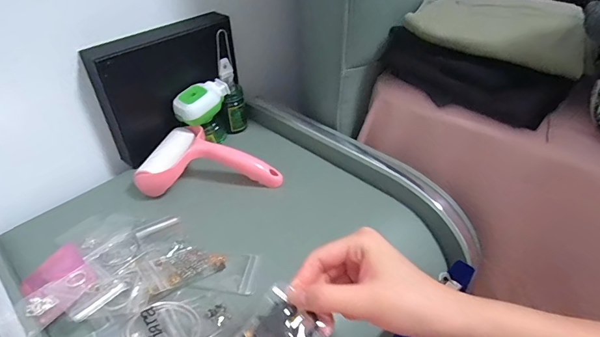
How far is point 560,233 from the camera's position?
0.447 meters

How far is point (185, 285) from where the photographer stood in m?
0.383

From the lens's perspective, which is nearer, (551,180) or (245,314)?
(245,314)

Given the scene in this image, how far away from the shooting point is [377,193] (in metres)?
0.498

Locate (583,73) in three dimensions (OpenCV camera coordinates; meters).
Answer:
(0.304, -0.102, 0.408)

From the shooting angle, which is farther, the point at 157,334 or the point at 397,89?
the point at 397,89

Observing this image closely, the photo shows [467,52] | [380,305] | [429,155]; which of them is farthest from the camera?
[429,155]

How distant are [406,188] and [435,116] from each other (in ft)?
0.330

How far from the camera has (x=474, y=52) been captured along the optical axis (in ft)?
1.457

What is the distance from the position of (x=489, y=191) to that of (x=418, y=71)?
7.02 inches

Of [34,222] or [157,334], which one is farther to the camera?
[34,222]

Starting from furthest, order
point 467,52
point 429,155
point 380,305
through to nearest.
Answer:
point 429,155 → point 467,52 → point 380,305

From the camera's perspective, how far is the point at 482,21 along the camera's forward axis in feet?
1.698

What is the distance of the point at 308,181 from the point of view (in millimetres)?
554

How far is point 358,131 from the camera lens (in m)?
0.578

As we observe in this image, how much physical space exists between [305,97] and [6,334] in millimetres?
480

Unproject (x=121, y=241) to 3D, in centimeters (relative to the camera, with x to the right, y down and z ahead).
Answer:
(-19.8, 8.1, 42.2)

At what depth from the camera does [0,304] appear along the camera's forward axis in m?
0.352

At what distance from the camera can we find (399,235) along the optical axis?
0.499 m

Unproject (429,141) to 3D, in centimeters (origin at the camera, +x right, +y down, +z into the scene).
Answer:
(17.2, -3.6, 50.4)

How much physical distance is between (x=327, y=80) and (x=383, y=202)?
193 mm

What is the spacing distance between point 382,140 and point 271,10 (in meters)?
0.267

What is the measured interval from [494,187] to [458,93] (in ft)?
0.412
